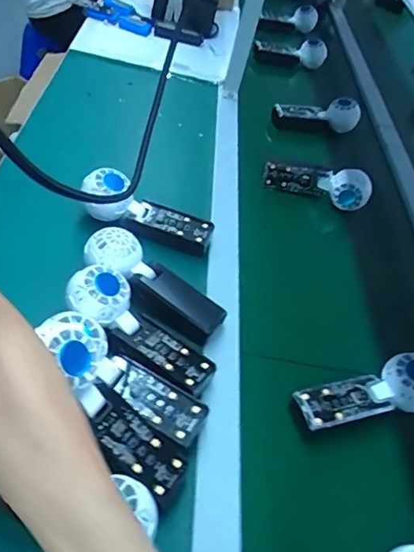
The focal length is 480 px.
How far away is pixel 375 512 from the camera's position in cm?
44.3

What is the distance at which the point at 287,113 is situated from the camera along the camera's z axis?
1007 mm

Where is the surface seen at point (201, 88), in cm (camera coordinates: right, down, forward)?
(-1.3, -40.3, 104.4)

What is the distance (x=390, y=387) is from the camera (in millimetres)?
505

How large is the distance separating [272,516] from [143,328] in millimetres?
225

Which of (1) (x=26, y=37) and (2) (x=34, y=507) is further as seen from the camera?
(1) (x=26, y=37)

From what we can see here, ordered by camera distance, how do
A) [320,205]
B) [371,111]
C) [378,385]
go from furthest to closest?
[371,111] → [320,205] → [378,385]

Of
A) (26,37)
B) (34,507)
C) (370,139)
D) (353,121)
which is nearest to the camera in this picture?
(34,507)

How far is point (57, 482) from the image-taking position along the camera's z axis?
0.27 m

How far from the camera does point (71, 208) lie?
62.4 cm

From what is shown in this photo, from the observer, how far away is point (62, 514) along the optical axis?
10.43 inches

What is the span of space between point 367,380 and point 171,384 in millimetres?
213

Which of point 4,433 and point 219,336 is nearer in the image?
point 4,433

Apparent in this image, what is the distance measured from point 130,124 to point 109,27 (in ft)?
1.29

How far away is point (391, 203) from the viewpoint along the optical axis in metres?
0.90

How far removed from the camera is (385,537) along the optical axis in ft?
1.42

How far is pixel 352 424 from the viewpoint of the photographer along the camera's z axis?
47.8 centimetres

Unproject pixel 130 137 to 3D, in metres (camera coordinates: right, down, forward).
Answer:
(-0.136, -0.245, 0.860)

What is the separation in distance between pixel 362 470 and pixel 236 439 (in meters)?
0.12

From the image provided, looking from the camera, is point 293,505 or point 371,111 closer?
point 293,505

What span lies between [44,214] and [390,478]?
1.666 ft

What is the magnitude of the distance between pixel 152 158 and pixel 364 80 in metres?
0.76

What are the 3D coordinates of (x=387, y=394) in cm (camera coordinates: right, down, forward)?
(19.0, 12.5, 50.5)
